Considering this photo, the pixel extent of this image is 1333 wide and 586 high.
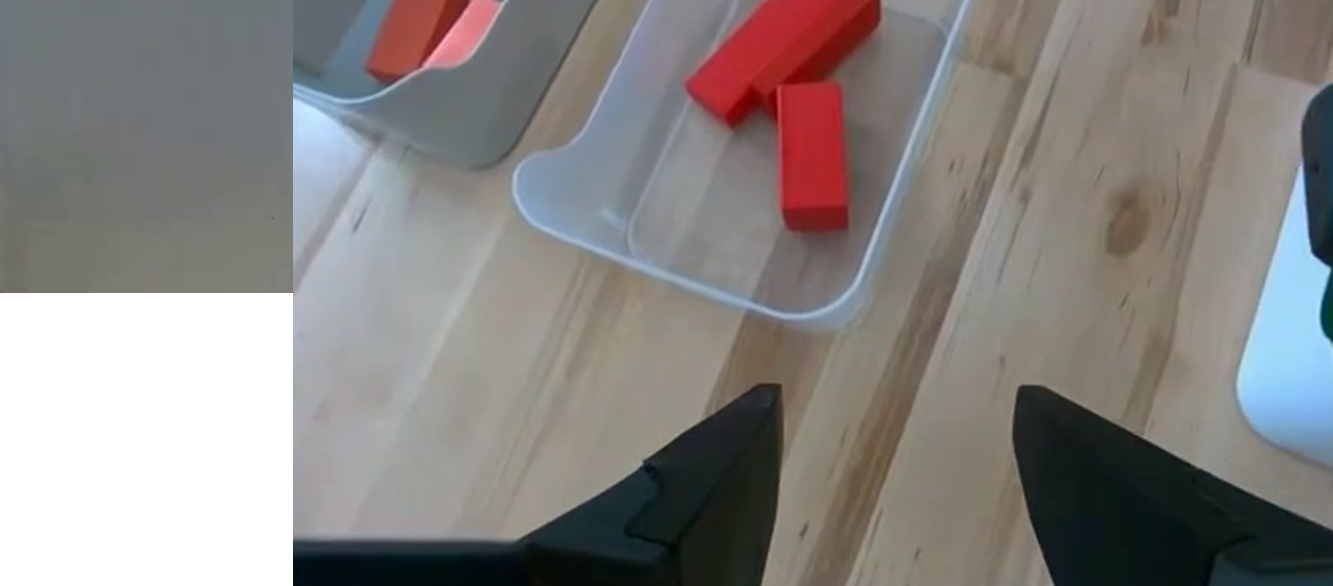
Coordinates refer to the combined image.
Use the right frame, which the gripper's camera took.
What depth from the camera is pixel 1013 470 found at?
0.280m

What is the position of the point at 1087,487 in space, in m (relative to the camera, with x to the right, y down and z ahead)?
(0.035, 0.025, 0.080)

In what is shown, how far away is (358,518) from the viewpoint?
0.310 m

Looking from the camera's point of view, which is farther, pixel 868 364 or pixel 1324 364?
pixel 868 364

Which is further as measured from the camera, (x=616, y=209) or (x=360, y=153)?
(x=360, y=153)

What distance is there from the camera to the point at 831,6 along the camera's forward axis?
0.319 meters

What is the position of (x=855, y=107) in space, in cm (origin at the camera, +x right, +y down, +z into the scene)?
(2.2, -9.4, 33.1)

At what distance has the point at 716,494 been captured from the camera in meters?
0.068

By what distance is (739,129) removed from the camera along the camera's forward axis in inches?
13.24

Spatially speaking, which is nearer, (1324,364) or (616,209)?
(1324,364)

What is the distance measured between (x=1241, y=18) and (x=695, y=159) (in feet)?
0.945

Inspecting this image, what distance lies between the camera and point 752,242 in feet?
1.050

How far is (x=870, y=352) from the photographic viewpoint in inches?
11.80

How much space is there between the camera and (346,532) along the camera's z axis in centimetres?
30.9

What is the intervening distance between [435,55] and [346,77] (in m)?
0.079

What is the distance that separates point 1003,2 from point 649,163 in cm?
20.2

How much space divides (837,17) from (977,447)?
21.5 cm
